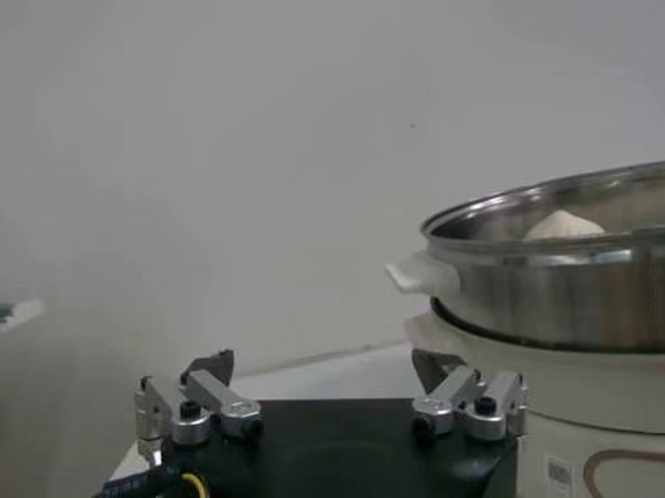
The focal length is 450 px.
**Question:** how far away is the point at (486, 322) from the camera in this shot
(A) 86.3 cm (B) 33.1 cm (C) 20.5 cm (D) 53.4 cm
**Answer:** B

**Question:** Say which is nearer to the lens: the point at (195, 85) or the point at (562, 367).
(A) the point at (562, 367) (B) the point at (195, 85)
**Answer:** A

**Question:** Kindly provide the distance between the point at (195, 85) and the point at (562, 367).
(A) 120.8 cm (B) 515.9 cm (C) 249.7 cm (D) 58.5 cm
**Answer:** D

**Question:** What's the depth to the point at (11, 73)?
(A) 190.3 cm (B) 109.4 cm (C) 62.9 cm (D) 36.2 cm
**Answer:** C

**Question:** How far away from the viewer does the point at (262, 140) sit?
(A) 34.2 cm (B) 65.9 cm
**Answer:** B

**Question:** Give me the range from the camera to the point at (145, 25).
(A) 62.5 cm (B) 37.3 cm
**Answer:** A

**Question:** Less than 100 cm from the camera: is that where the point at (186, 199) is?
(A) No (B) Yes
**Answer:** B

